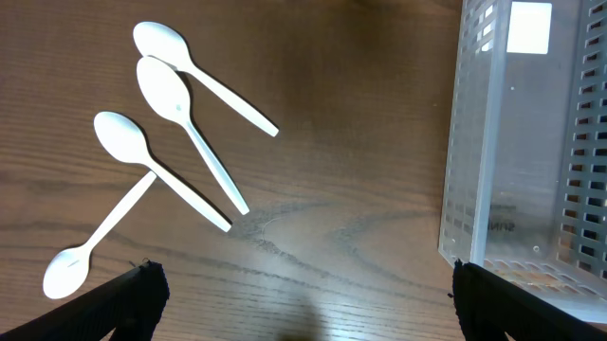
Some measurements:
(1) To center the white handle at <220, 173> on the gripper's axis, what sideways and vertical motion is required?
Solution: left: 8 centimeters, then down: 6 centimeters
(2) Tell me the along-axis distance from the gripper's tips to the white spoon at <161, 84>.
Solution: 22 centimeters
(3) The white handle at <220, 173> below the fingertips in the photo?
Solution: no
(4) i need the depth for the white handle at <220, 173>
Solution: 29 centimeters
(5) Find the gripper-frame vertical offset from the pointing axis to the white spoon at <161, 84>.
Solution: up: 2 centimeters
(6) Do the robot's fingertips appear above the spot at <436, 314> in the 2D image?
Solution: yes
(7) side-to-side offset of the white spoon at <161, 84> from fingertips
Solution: left: 13 centimeters
